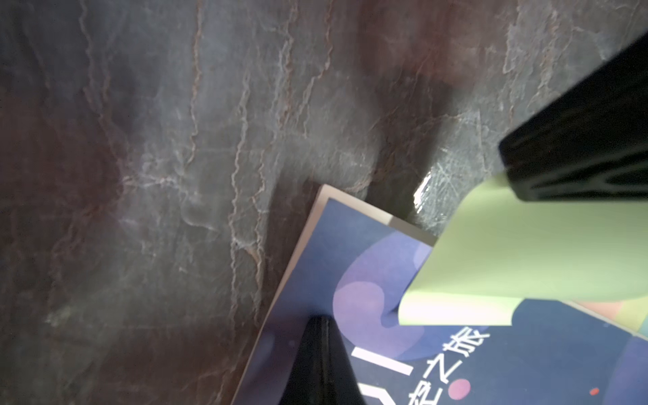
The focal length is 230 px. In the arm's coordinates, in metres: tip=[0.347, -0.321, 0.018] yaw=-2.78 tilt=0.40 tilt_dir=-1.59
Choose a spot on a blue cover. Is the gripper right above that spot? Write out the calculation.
Blue cover: at (525, 368)
Going straight down, the gripper lands at: (319, 318)
Offset right in the picture ≈ 0.100 m
Offset up in the picture ≈ -0.028 m
Picture right, in the arm's axes = (cos(yaw), sin(yaw)) = (cos(-2.78), sin(-2.78)) = (-0.935, -0.354)
Picture up, in the arm's axes = (-sin(yaw), cos(yaw)) = (0.354, -0.935)
Move = offset right × picture right + offset up × picture up = 0.100 × (-0.935, -0.354) + (-0.028) × (0.354, -0.935) = (-0.103, -0.009) m
Goal = tip + move = (0.347, -0.321) + (-0.103, -0.009) = (0.244, -0.330) m
Length of the move = √((-0.103)² + (-0.009)²) = 0.103 m
Lined up (within 0.02 m)? 0.103 ≥ 0.02, so no
